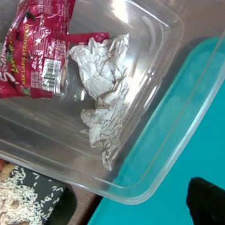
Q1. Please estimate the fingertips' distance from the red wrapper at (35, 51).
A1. about 151 mm

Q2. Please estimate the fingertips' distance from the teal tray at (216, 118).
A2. about 243 mm

